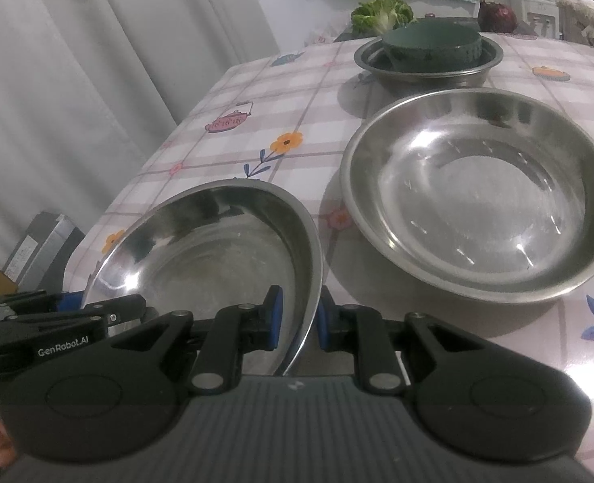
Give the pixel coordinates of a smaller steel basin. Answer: 433,80
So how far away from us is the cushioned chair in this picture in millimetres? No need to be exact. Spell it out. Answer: not in the image
